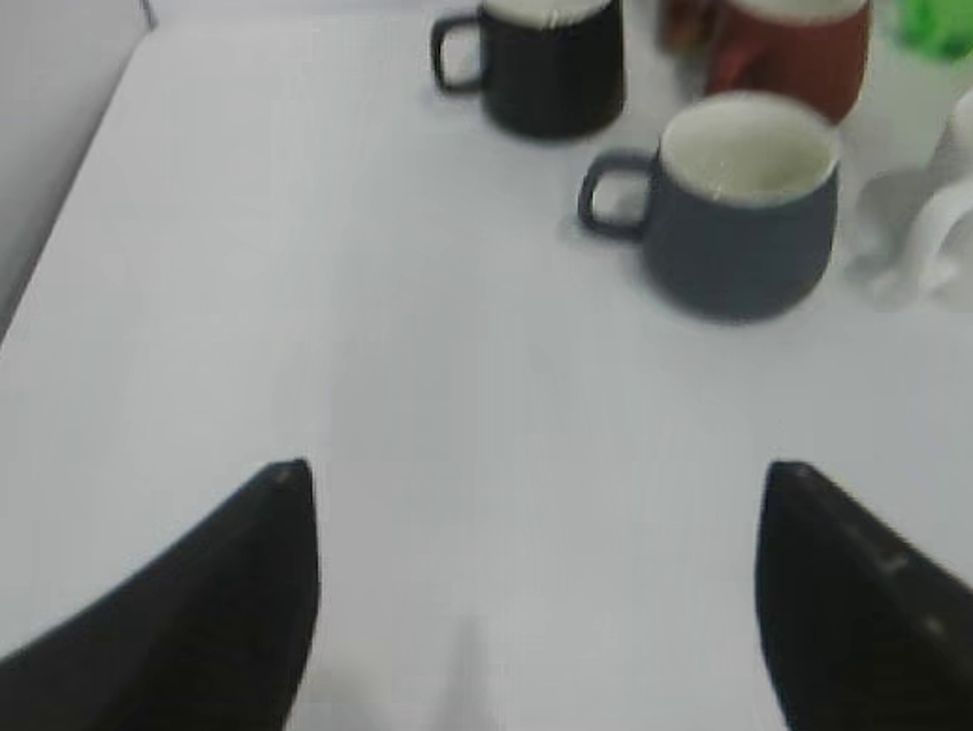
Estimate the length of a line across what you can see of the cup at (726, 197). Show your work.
Actual size ≈ 10.5 cm
Opposite edges: (655, 282), (802, 108)
Apparent size = √((802 - 655)² + (282 - 108)²) = 228 px
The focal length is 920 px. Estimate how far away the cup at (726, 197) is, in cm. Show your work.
Distance from the camera = focal length · actual size / apparent size = 920 · 10.5 / 228 = 42.4 cm
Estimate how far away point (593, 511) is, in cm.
38.0
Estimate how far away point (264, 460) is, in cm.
40.7
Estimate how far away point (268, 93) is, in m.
0.608
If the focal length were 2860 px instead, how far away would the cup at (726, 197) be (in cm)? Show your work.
Distance from the camera = focal length · actual size / apparent size = 2860 · 10.5 / 228 = 131.7 cm
